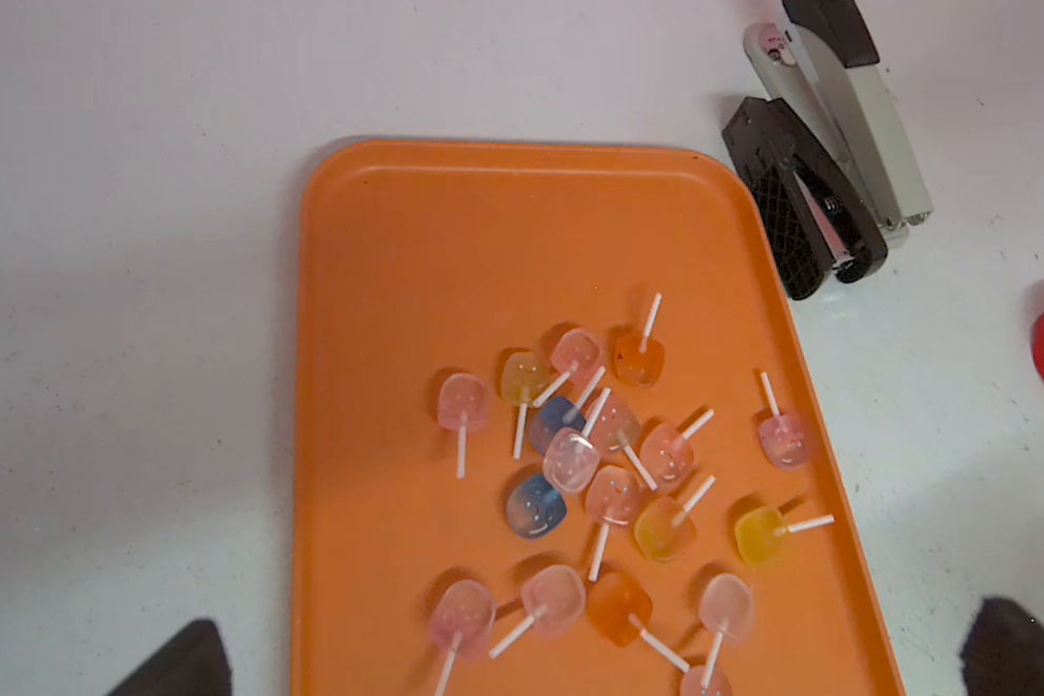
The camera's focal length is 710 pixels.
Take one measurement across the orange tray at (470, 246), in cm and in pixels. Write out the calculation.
True size ≈ 22.9 cm
Opposite edges: (296, 522), (852, 522)
Apparent size = 852 - 296 = 556 px
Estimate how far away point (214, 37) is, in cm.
34.7
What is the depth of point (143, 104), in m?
0.321
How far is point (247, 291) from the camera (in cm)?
29.4
